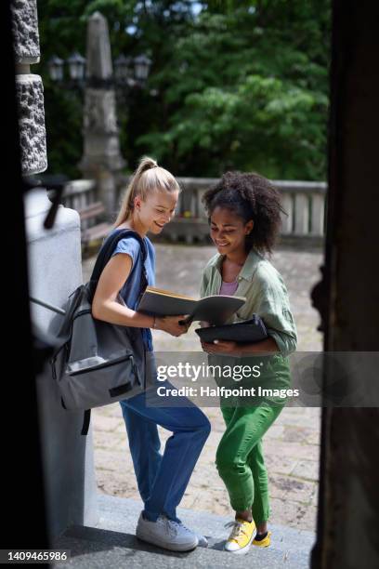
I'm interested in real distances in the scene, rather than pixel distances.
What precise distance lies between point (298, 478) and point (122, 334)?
218 cm

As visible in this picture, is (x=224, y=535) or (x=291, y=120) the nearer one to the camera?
(x=224, y=535)

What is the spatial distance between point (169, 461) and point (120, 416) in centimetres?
260

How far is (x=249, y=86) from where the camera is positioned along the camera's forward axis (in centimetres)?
1288

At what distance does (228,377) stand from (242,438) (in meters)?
0.31

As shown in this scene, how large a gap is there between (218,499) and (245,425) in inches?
57.8

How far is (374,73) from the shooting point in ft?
4.69

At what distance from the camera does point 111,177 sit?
12883mm

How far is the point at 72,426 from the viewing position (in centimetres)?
344

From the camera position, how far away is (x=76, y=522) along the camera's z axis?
355 cm

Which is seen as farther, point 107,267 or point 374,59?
point 107,267

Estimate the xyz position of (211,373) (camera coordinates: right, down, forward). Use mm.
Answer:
(106, 432, 3471)

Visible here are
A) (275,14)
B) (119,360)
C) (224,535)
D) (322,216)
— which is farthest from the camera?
(275,14)

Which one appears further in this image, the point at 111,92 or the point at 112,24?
the point at 112,24

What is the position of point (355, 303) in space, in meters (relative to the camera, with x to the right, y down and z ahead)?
(0.36, 0.04, 1.55)

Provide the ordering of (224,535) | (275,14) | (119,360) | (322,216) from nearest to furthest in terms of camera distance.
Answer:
(119,360), (224,535), (322,216), (275,14)

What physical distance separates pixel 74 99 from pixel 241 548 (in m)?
13.6

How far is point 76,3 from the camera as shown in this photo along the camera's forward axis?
49.3ft

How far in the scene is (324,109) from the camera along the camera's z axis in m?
14.5

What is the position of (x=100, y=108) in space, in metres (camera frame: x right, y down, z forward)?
(-1.59, -3.16, 12.79)

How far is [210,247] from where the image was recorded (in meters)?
11.9

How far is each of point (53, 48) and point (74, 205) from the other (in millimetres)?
5517

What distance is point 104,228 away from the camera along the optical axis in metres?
11.6
